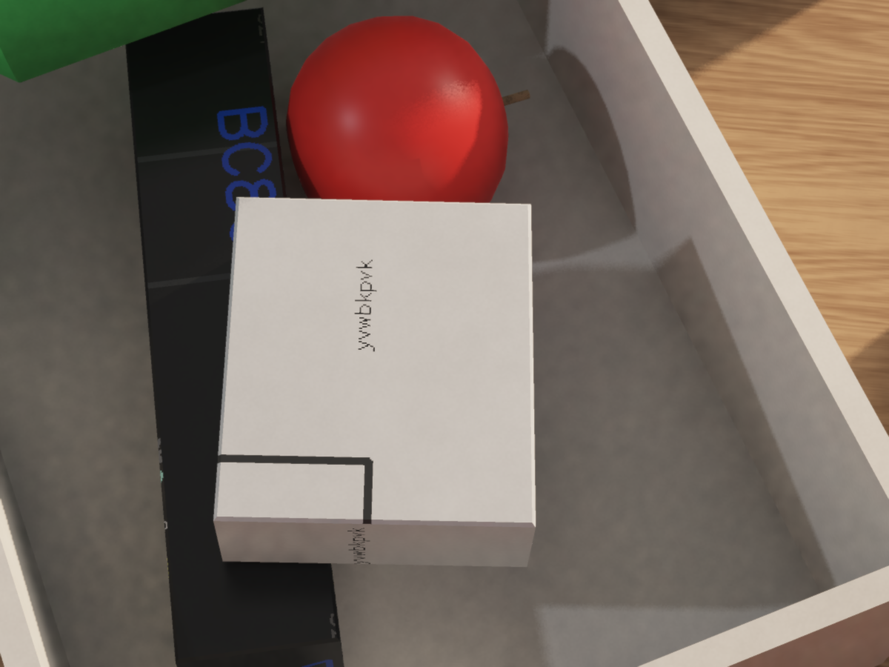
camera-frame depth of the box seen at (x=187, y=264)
~45.7cm
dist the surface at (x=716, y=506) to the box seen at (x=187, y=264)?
~15.2cm
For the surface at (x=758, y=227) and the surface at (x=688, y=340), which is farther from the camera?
The surface at (x=688, y=340)
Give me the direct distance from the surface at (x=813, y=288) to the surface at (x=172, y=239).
~18.1cm
